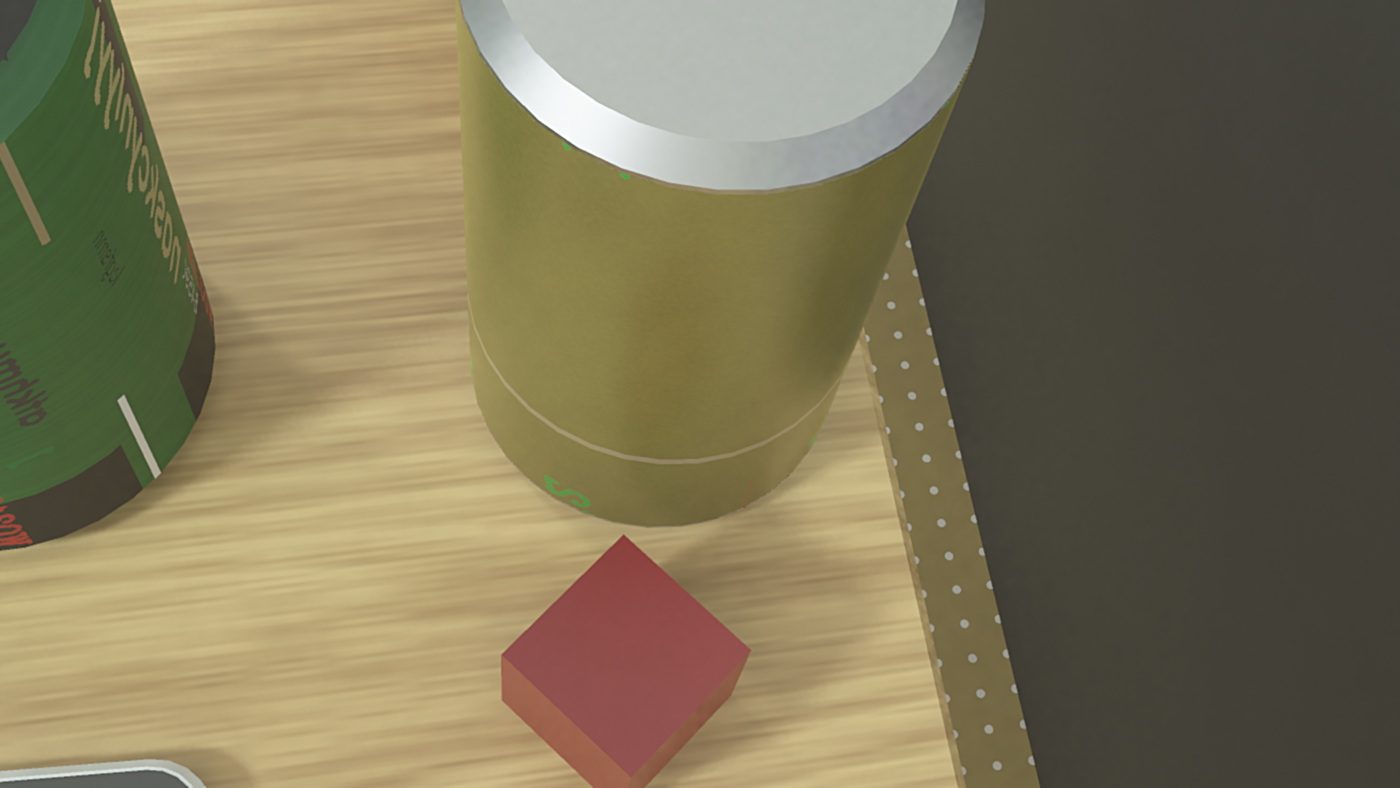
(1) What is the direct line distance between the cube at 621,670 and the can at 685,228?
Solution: 8.7 cm
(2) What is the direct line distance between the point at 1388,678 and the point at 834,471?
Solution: 50.8 cm
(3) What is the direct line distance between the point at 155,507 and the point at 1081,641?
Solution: 86.6 cm
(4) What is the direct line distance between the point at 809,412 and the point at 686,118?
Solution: 9.2 cm
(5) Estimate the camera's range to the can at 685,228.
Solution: 21.4 cm
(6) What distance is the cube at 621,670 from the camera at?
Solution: 27.4 cm
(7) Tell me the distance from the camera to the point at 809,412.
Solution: 28.7 cm
